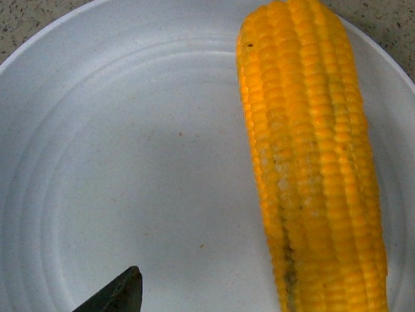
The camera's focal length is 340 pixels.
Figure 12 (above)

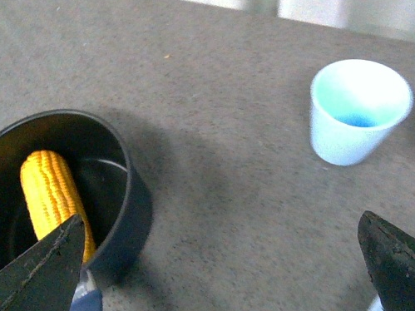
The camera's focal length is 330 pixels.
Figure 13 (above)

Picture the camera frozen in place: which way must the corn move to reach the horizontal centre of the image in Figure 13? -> right
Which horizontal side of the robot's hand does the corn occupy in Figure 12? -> right
